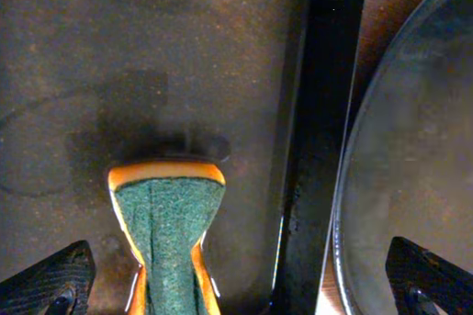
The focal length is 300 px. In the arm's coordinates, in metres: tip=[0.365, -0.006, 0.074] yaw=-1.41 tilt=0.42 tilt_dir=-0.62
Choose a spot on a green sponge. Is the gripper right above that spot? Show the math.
Green sponge: at (169, 206)
Spot straight below the gripper: (209, 205)
Error right in the picture ~ -0.019 m
Error up in the picture ~ 0.002 m
Picture right, in the arm's axes = (cos(yaw), sin(yaw)) = (cos(-1.41), sin(-1.41)) = (0.160, -0.987)
Picture up, in the arm's axes = (-sin(yaw), cos(yaw)) = (0.987, 0.160)
Move = error right * picture right + error up * picture up = -0.019 * (0.160, -0.987) + 0.002 * (0.987, 0.160) = (-0.001, 0.019) m
New position = tip + move = (0.365, -0.006) + (-0.001, 0.019) = (0.364, 0.013) m
Length of the move = sqrt((-0.001)**2 + 0.019**2) = 0.019 m
Lined up (within 0.02 m)? 0.019 < 0.02, so yes
